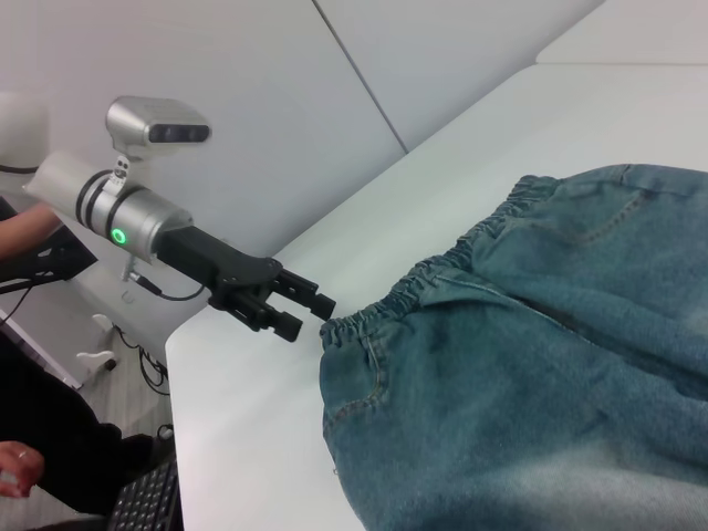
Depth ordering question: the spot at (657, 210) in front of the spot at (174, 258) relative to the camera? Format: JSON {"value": true}
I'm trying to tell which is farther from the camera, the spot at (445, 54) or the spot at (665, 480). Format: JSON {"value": "spot at (445, 54)"}
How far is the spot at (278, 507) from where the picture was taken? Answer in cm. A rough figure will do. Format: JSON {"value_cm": 46}
